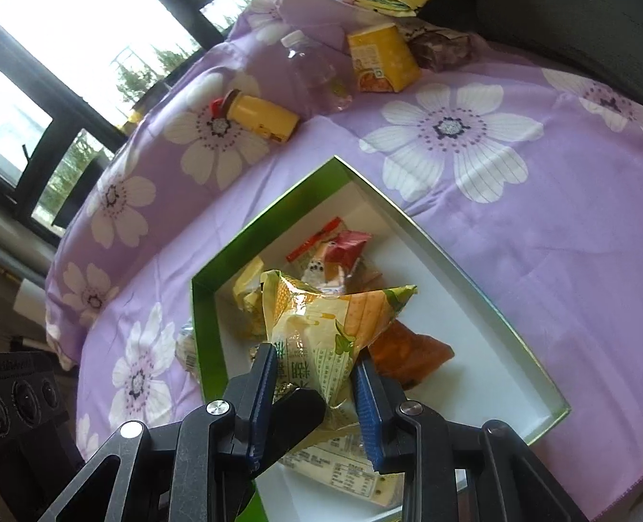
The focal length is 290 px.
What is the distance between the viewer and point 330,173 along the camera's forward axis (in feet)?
0.910

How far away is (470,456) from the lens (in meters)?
0.061

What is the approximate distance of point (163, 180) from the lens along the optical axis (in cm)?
53.7

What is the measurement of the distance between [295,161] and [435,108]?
226 millimetres

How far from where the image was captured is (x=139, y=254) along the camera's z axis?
23.64 inches

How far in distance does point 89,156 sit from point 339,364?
147.7 cm

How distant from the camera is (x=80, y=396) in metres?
0.468

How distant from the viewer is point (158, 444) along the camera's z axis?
0.199 feet

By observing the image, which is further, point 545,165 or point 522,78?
point 522,78

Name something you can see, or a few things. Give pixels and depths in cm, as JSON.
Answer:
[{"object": "box", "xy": [267, 223], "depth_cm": 29.0}]

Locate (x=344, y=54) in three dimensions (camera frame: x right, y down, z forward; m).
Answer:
(0.045, -0.373, 0.435)

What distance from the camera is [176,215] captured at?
0.567m

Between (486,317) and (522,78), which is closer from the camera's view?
(486,317)

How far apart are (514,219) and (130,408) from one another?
571 mm

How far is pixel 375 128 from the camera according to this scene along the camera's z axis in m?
0.385

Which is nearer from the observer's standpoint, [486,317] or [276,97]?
[486,317]

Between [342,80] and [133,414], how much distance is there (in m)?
0.659

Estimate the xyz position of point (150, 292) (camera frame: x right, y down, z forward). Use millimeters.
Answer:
(-321, 56, 487)
